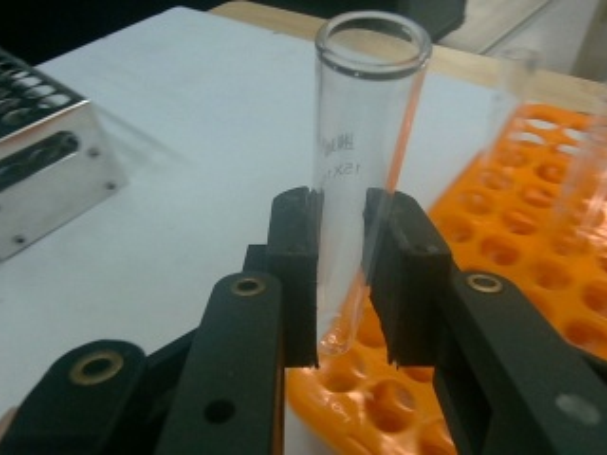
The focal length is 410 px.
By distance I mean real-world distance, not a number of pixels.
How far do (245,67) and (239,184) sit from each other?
197mm

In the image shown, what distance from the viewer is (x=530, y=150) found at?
0.235m

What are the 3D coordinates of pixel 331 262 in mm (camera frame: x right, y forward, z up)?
(6, 86, -7)

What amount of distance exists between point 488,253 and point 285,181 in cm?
16.5

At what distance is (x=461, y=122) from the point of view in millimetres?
341

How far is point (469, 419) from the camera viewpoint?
0.067 metres

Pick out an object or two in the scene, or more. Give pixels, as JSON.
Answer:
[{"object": "clear glass test tube", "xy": [363, 162]}]

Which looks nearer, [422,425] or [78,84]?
[422,425]

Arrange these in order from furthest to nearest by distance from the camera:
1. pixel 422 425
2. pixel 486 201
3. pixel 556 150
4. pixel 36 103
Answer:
pixel 36 103
pixel 556 150
pixel 486 201
pixel 422 425

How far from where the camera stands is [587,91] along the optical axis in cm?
39.0

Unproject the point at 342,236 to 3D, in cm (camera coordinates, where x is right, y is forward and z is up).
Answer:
(0.8, 8.2, -0.2)

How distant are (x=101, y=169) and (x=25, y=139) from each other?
5.3 centimetres

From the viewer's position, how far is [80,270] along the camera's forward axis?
10.66 inches

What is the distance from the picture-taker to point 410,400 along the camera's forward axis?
0.147m

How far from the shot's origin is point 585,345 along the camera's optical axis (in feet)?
0.511

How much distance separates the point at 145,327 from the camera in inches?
9.27

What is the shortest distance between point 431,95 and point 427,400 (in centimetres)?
30.2

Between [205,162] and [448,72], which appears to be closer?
[205,162]
